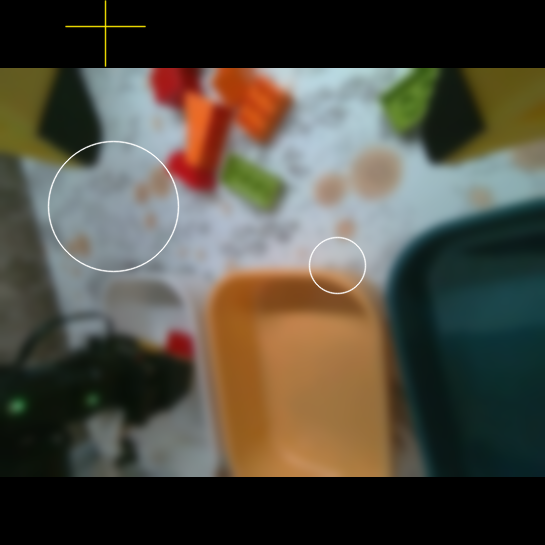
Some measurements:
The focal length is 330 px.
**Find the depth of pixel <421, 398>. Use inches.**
9.1 in

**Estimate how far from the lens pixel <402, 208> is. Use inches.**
10.5 in

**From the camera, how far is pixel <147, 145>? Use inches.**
16.0 in

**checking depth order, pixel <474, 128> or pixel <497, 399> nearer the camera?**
pixel <474, 128>

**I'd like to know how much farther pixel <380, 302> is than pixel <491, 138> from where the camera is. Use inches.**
6.8 in

